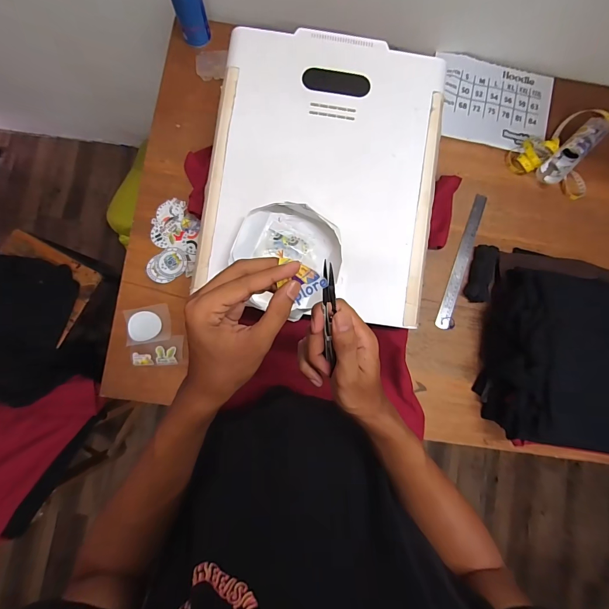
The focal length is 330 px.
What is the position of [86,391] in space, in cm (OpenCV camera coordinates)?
(-68.8, 27.2, 101.8)

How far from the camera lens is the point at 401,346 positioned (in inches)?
26.48

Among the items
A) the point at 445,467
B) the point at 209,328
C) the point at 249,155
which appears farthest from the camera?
the point at 445,467

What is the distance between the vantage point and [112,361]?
27.52 inches

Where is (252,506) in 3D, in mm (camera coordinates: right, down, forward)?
(-62, 240, 392)

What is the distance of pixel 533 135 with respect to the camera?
2.545ft

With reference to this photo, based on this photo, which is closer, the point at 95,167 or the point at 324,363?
the point at 324,363

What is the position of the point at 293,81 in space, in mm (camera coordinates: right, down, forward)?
(-21, -404, 582)

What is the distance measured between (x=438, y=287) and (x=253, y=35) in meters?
0.626

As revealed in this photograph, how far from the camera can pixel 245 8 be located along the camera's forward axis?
2.616 ft

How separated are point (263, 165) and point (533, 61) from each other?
103.6cm

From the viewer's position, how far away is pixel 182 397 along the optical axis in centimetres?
29.9

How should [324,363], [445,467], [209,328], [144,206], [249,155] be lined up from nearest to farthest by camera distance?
[209,328] < [324,363] < [249,155] < [144,206] < [445,467]

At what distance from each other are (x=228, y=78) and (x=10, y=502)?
3.895ft

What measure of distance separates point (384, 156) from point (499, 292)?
1.287 ft

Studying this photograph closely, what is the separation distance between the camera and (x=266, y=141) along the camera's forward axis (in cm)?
57.4

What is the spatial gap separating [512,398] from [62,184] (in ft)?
6.399

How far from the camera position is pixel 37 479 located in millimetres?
898

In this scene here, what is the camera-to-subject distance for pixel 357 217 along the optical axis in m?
0.573

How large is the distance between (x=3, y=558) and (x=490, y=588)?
1924mm

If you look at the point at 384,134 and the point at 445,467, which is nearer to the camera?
the point at 384,134

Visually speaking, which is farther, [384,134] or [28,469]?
[28,469]

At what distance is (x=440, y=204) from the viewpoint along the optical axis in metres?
0.752
